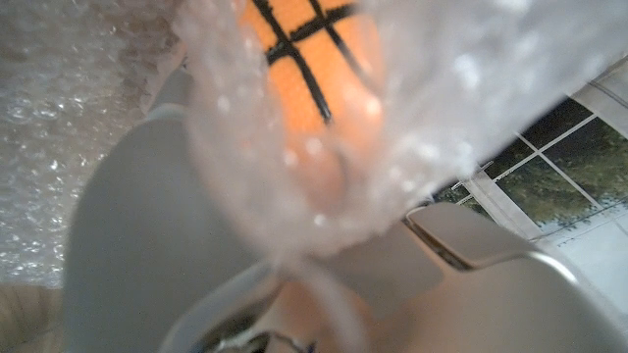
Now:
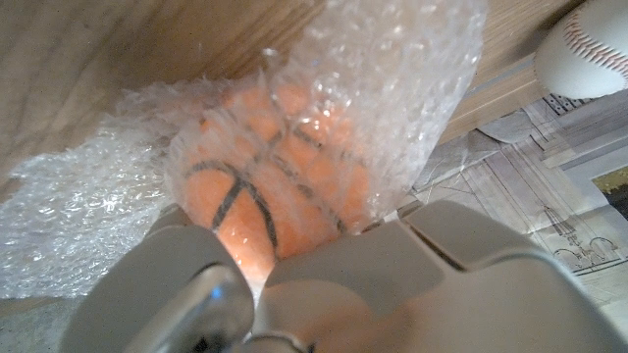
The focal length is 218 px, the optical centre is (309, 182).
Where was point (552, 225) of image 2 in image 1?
out of view
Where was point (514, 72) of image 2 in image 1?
out of view
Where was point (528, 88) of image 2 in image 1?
out of view
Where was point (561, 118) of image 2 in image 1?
out of view
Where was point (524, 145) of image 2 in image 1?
out of view
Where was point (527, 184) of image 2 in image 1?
out of view
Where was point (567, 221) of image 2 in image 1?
out of view
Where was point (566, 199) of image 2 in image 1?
out of view
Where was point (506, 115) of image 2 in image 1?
out of view
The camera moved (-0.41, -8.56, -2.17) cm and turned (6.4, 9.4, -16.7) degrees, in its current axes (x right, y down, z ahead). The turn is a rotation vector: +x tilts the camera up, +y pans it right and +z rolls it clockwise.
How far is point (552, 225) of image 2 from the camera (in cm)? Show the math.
Same point in image 1: out of view, so can't triangulate
Depth ≈ 39.9 cm
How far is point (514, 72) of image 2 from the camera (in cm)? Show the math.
Same point in image 1: out of view, so can't triangulate
Depth ≈ 25.2 cm
